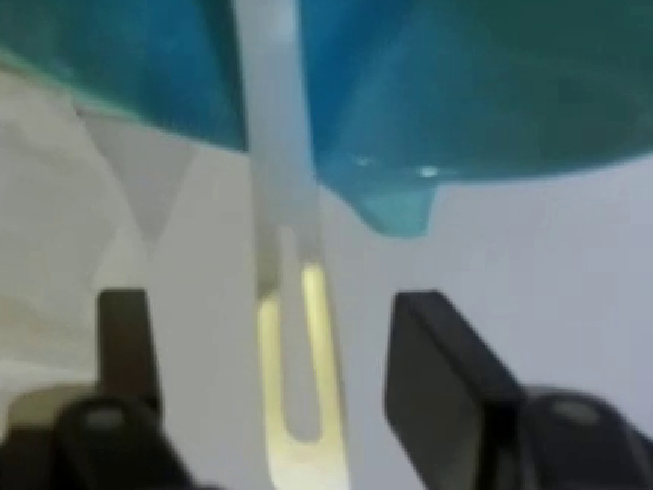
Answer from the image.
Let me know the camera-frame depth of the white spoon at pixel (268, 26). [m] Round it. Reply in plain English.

Measured from the camera, the white spoon at pixel (268, 26) is 0.15 m away.

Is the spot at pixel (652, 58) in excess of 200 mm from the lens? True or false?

False

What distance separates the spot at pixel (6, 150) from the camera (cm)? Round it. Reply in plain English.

Seen from the camera, the spot at pixel (6, 150) lies at a depth of 33 cm.

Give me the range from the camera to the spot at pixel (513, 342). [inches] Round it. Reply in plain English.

Along the camera's viewing axis, the spot at pixel (513, 342) is 8 in out.

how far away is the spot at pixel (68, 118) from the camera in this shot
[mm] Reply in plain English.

Along the camera's viewing axis, the spot at pixel (68, 118) is 317 mm out.

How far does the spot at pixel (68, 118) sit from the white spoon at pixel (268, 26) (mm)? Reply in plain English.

The estimated distance from the spot at pixel (68, 118) to the white spoon at pixel (268, 26) is 184 mm.

